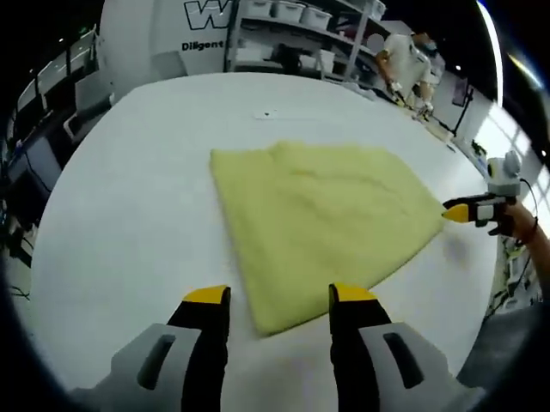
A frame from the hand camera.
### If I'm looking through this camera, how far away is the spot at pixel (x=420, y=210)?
Roughly 0.242 m.

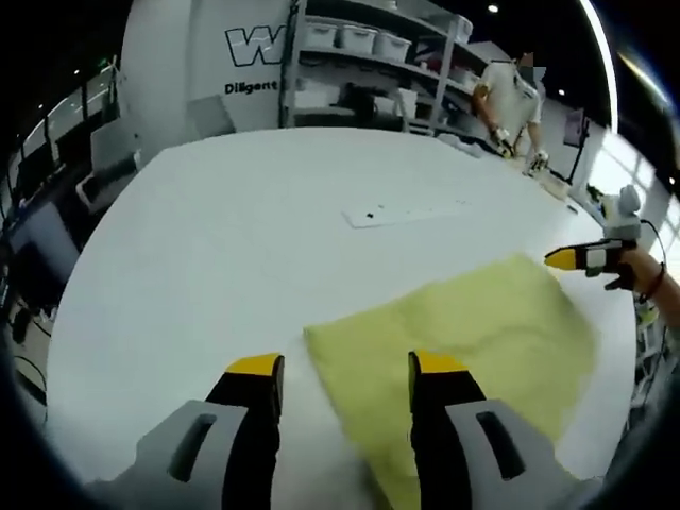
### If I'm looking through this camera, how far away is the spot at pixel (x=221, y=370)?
Roughly 0.138 m.

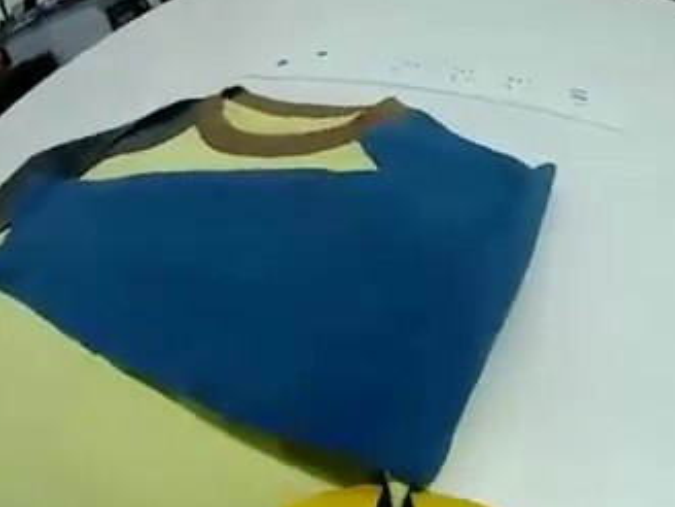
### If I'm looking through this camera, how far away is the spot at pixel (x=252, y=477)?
Roughly 0.124 m.

